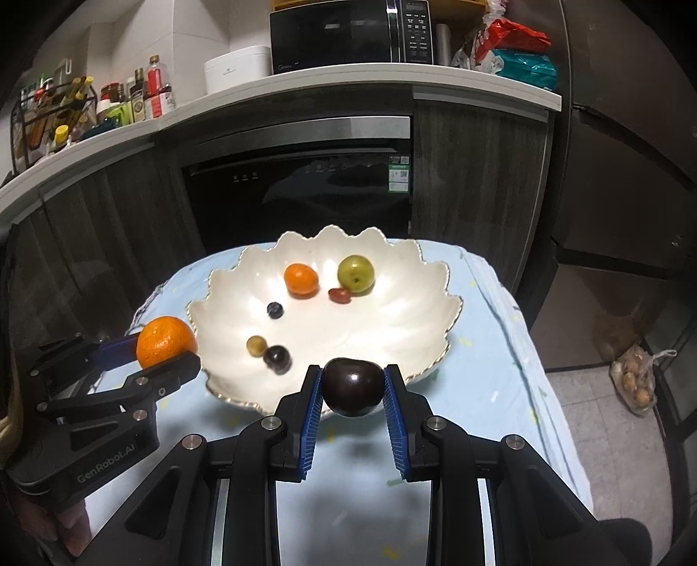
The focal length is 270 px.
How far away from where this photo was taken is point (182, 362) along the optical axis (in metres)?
0.132

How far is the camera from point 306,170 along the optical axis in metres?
0.547

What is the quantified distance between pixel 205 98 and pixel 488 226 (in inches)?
28.94

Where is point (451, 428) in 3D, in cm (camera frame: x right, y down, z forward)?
(3.0, 3.8, 7.0)

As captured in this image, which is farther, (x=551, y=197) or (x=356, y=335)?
(x=551, y=197)

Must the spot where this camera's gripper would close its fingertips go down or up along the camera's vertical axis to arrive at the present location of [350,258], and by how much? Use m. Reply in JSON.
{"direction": "up", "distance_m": 0.088}

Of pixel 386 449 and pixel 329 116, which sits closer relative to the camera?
pixel 386 449

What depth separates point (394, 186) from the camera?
551 mm

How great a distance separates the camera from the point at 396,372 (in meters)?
0.110

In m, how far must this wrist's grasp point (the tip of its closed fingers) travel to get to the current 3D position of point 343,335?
0.169

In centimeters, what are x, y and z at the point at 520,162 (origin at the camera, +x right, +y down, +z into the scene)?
(37.8, -31.0, 45.6)

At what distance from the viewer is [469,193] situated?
0.533m

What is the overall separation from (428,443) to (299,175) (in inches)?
23.80

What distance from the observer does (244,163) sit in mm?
542

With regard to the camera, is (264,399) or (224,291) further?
(224,291)

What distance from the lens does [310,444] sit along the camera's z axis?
0.249 feet

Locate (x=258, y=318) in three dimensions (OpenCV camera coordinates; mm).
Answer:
(-119, 23, 326)

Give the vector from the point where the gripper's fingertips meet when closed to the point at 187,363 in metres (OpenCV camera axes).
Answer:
(-0.099, 0.002, 0.006)

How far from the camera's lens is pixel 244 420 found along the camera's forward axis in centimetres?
22.4

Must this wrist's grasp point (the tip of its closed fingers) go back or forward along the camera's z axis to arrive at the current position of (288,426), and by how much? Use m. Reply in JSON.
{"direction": "back", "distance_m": 0.054}

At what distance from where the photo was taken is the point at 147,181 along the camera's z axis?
48.0 centimetres

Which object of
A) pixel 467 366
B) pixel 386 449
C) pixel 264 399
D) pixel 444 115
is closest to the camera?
pixel 386 449

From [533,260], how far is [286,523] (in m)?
0.737

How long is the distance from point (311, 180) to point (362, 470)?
1.861 ft

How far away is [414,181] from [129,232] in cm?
67.3

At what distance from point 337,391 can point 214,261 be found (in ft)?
1.484

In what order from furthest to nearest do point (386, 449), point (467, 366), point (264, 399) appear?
point (467, 366) > point (264, 399) > point (386, 449)
